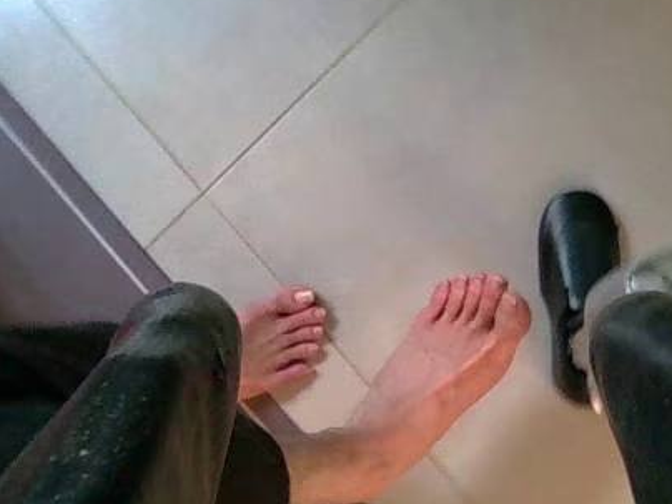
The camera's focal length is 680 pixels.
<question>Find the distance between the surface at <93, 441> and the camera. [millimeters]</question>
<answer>About 63 mm.</answer>
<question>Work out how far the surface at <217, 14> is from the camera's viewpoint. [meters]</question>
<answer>About 0.666 m.</answer>
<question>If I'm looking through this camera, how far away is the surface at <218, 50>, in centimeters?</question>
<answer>About 66.8 cm.</answer>
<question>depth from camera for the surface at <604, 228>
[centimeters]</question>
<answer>About 57.7 cm.</answer>
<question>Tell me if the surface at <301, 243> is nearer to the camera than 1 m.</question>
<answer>Yes.</answer>
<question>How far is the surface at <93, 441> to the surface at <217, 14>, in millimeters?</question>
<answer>About 656 mm.</answer>
